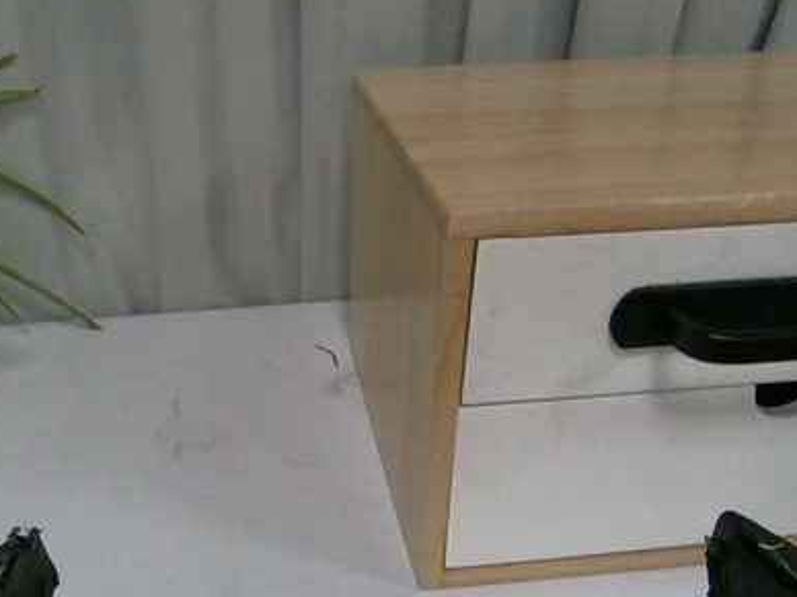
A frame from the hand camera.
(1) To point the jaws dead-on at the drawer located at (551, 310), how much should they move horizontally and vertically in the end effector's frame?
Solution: right 11 centimeters and down 9 centimeters
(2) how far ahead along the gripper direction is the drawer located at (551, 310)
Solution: 23 centimeters
